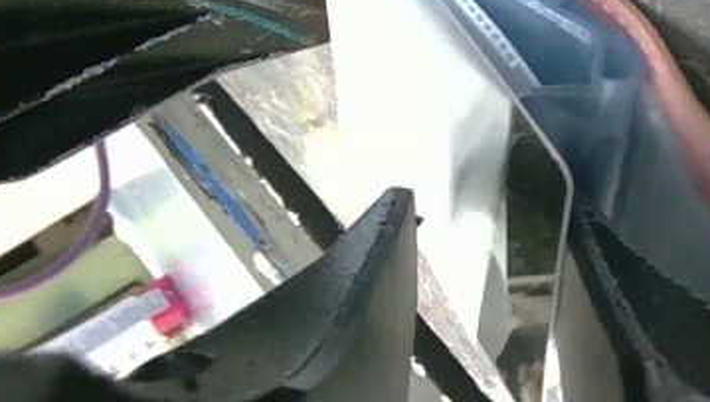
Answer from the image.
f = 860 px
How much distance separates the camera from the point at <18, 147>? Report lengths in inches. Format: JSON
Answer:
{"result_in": 6.9}
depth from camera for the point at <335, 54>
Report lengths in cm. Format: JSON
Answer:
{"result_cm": 18.0}
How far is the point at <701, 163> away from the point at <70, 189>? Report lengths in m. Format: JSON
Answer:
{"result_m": 0.999}
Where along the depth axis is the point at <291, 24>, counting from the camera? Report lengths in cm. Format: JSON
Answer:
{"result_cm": 18.0}
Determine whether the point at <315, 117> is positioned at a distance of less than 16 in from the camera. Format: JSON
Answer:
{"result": true}
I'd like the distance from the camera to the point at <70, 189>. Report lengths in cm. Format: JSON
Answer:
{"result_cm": 104.0}
